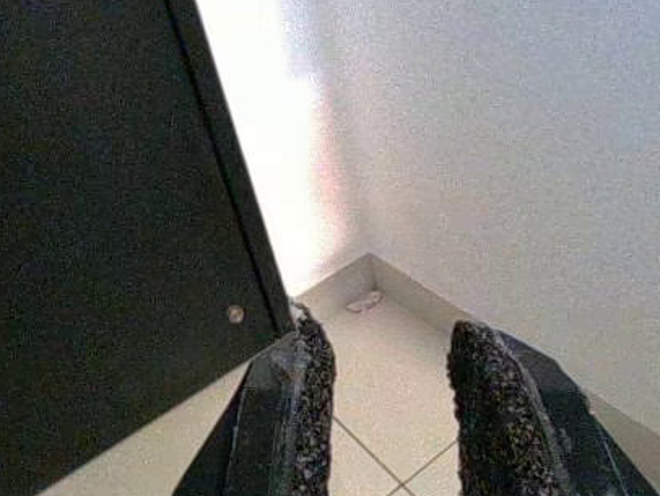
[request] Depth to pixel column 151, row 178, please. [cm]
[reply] 97.4 cm.
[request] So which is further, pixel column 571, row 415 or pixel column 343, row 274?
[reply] Pixel column 343, row 274.
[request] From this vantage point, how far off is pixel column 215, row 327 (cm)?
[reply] 114.8 cm.
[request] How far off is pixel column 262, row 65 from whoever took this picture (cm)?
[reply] 101.1 cm.
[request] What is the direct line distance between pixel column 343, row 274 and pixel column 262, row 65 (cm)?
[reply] 43.5 cm.
